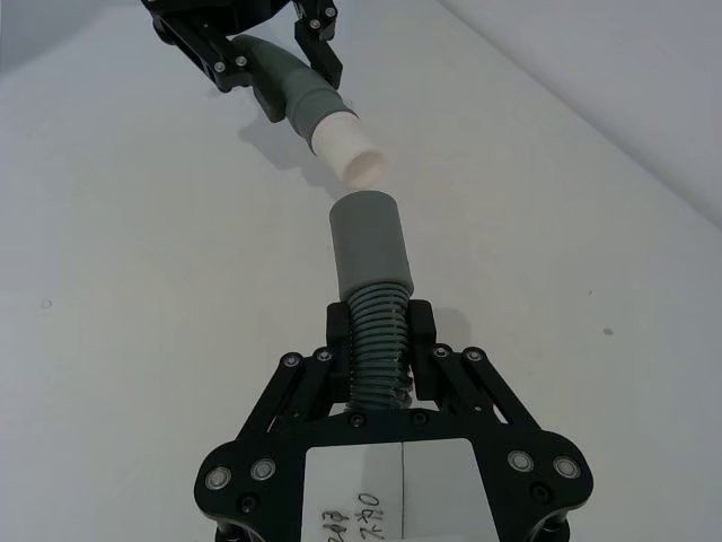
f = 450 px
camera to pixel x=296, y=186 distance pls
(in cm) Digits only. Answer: 34.6
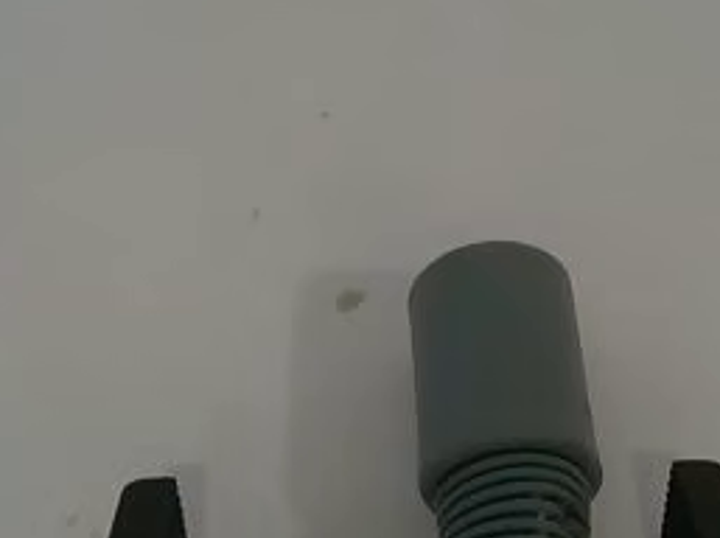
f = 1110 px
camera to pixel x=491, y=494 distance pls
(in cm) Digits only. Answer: 15.3
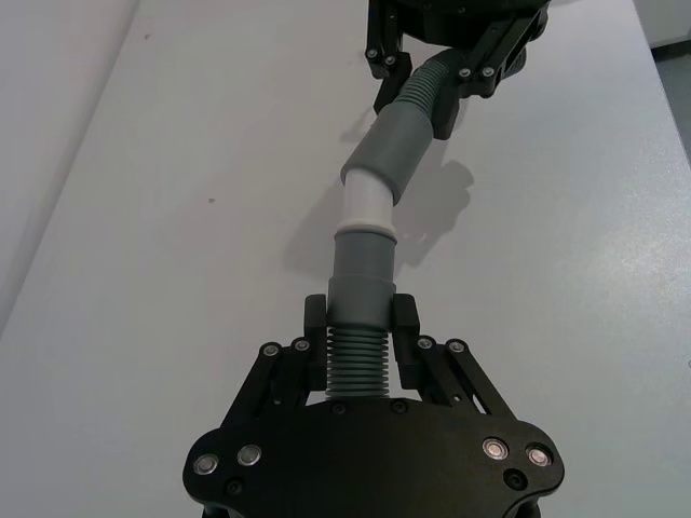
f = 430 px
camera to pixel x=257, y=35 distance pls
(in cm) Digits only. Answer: 49.7
